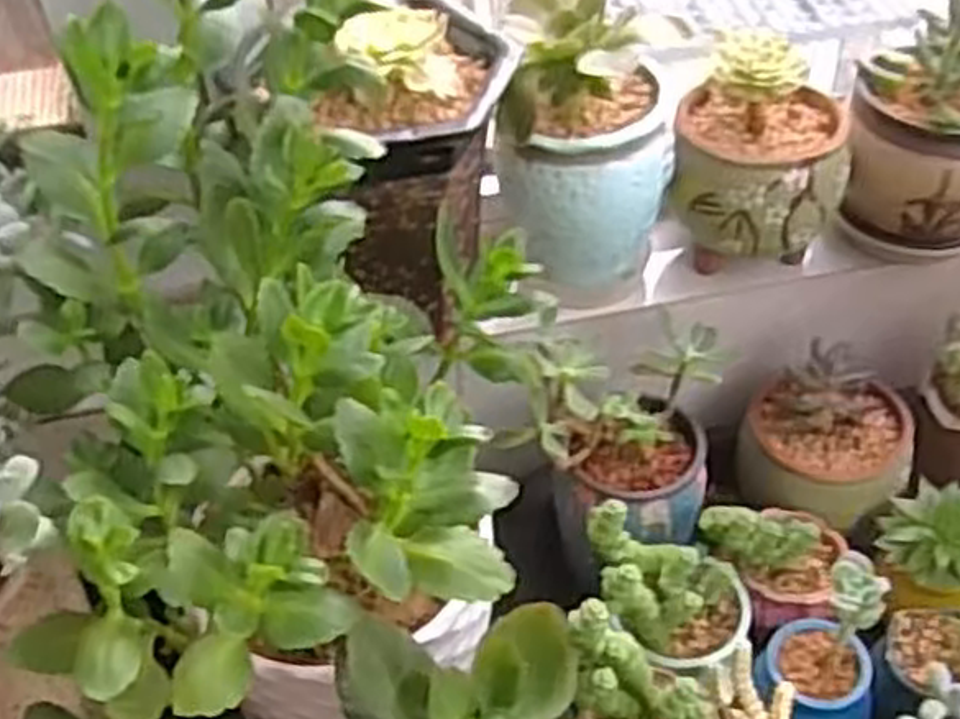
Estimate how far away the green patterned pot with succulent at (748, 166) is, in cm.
69.6
